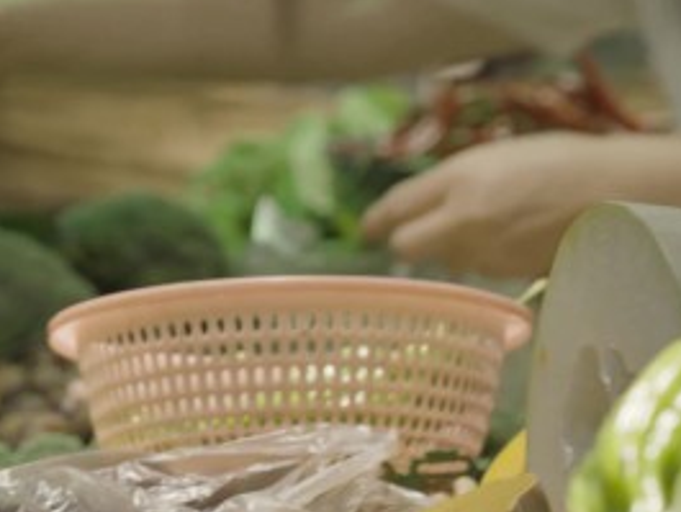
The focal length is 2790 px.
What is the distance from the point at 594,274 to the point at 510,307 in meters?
0.81

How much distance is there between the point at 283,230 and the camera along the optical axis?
5.28m

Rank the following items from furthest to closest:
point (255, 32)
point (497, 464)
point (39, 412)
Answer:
1. point (255, 32)
2. point (39, 412)
3. point (497, 464)

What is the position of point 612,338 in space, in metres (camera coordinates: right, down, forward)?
(0.23, 0.07, 2.34)

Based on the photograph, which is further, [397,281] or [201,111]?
[201,111]

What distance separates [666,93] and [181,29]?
114cm

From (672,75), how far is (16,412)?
1.33m

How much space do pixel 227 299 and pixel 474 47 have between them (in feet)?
7.91

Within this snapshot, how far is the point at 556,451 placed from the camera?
8.03ft

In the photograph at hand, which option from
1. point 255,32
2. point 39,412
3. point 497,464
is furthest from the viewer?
point 255,32

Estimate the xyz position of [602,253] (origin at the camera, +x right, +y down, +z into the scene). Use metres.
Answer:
(0.22, 0.00, 2.35)

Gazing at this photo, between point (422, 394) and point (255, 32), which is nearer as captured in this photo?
point (422, 394)

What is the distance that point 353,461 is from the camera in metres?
2.72

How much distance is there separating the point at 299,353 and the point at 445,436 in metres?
0.20

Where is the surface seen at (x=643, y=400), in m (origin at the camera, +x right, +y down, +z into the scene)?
(0.20, 0.09, 1.83)

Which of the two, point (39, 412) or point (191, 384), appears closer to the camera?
point (191, 384)

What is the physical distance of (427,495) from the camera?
2.87m

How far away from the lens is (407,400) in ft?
10.2

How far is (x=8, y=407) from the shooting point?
4804mm

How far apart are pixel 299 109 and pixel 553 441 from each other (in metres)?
3.24

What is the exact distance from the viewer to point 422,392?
10.2 feet

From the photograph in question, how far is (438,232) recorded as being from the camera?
463cm

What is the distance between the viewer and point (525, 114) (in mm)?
5077
